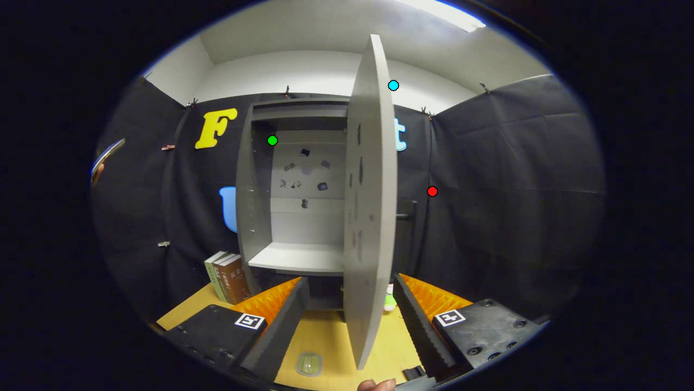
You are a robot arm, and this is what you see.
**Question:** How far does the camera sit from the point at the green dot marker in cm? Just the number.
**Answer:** 72.9

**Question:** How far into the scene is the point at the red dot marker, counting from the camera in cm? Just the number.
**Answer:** 121.7

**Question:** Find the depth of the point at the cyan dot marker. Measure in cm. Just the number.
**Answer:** 112.1

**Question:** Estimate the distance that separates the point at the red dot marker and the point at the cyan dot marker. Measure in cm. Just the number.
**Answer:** 103.5

